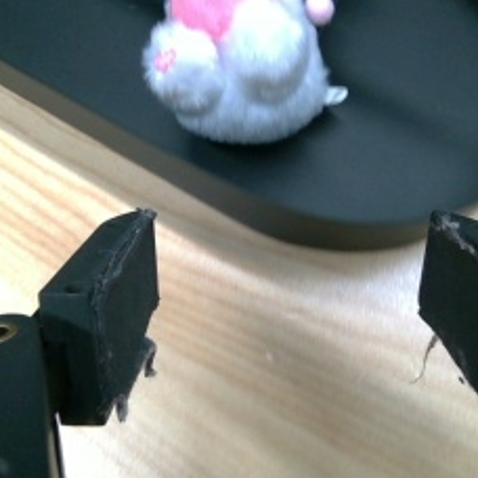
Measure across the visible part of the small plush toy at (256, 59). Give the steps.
True size ≈ 4.8 cm
Opposite edges: (143, 59), (321, 59)
Size in pixels = 321 - 143 = 178 px
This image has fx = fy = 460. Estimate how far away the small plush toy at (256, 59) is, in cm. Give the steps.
Distance = focal length × true size / size in pixels = 460 × 4.8 / 178 = 12.4 cm
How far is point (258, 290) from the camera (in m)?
0.152
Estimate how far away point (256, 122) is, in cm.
14.1
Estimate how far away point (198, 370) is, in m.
0.144
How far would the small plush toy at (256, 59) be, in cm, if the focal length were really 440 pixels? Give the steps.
Distance = focal length × true size / size in pixels = 440 × 4.8 / 178 = 11.9 cm
